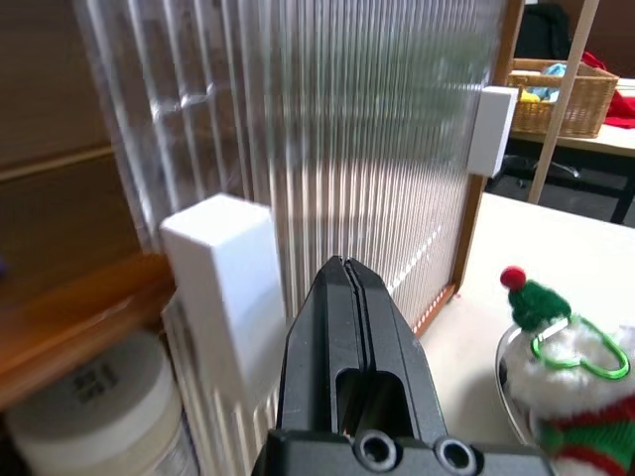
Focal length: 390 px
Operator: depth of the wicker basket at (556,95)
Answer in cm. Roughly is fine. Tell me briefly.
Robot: The wicker basket at (556,95) appears at a camera distance of 87 cm.
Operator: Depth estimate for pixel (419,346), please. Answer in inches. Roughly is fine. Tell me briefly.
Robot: Along the camera's viewing axis, pixel (419,346) is 3 in out.
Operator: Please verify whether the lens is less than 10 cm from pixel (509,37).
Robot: nope
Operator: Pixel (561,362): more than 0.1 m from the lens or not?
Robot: yep
